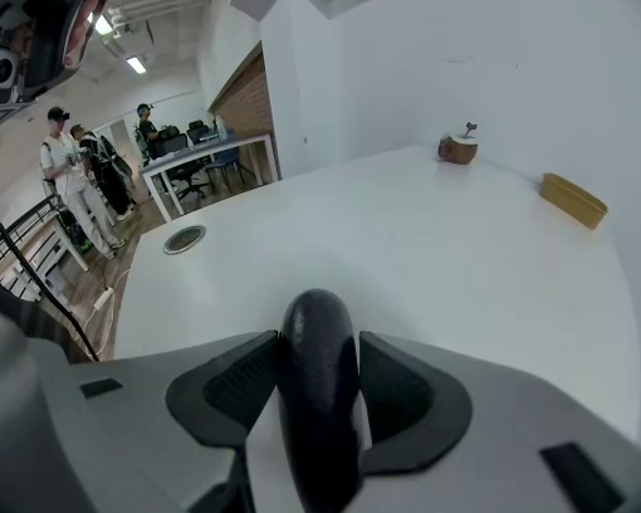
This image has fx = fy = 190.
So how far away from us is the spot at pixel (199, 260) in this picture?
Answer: It's 21.1 cm away.
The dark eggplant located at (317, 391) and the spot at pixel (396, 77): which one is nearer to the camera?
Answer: Looks like the dark eggplant located at (317, 391).
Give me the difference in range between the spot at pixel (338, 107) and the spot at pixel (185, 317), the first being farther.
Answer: 63.1 cm more distance.
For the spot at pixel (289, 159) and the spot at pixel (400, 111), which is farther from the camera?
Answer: The spot at pixel (289, 159) is the farther one.
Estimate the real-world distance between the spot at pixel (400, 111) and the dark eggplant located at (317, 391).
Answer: That's roughly 82.2 cm.
